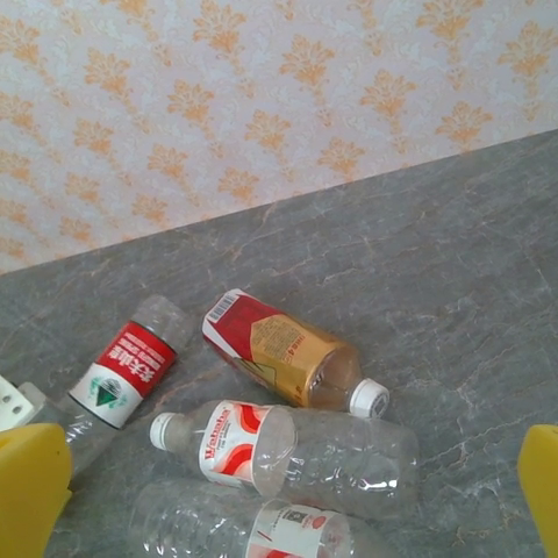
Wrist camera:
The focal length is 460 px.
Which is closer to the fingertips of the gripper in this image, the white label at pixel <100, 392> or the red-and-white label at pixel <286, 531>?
the red-and-white label
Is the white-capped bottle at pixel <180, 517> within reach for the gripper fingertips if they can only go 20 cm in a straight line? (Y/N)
N
